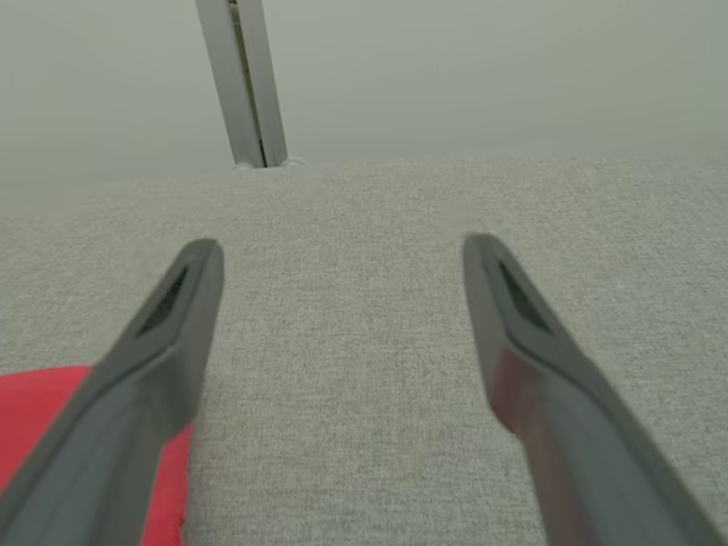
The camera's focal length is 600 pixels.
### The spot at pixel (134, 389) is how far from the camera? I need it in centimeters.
7.9 cm

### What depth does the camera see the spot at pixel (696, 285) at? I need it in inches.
12.5 in

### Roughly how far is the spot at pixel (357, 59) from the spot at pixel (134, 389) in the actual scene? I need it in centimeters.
69.5 cm

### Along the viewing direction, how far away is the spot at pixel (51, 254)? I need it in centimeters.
39.0 cm

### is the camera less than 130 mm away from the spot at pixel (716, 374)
nope

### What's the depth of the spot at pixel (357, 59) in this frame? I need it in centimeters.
71.6 cm

